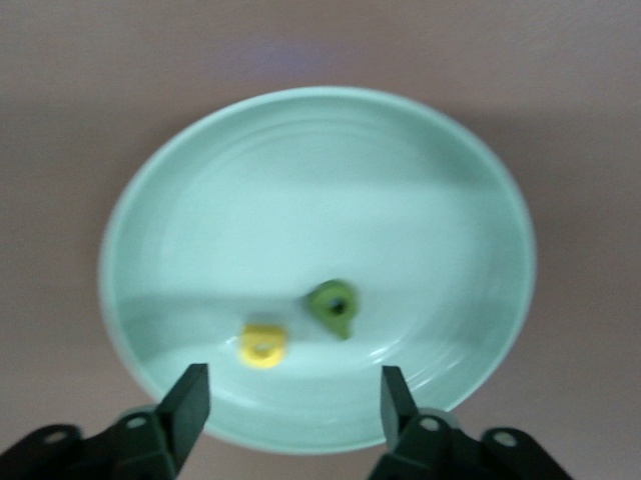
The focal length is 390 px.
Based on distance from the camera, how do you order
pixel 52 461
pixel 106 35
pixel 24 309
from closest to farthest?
1. pixel 52 461
2. pixel 106 35
3. pixel 24 309

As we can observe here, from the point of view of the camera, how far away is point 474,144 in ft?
0.52

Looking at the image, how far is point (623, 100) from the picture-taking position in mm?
177

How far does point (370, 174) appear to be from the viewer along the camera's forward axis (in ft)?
0.58

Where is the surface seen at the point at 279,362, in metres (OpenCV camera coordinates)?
(-0.025, 0.069, 0.221)

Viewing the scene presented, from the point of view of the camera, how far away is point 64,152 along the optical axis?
0.17 meters

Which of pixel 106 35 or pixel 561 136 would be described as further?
pixel 561 136

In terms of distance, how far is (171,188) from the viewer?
16.6cm

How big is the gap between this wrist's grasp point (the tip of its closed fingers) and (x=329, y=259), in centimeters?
6.2

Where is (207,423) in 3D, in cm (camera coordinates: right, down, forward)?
(-6.3, 9.9, 21.0)

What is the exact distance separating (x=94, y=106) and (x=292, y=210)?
95mm

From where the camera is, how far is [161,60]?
0.16m

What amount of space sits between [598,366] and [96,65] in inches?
12.70

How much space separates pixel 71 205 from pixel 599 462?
0.39m

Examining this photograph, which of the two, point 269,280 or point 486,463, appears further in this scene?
point 269,280

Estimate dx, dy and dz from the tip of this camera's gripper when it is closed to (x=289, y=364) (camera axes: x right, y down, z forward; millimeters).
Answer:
(-8, 11, 59)

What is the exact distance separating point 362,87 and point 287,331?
0.427ft

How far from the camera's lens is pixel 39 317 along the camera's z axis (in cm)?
20.5

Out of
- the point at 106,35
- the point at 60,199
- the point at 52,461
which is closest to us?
the point at 52,461

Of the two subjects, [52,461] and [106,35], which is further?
[106,35]

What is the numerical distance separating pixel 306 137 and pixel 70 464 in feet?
0.45

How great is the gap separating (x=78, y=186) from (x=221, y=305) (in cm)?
8.8

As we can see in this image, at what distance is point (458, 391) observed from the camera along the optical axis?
215mm

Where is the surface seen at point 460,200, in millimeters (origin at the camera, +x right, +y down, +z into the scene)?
(65, -19, 182)

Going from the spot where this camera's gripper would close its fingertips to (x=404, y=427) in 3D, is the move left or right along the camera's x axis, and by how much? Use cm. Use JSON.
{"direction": "right", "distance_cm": 3.5}

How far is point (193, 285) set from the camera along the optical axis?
0.638 ft

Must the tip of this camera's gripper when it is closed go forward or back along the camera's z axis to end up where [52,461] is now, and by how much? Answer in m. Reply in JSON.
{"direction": "back", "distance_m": 0.068}
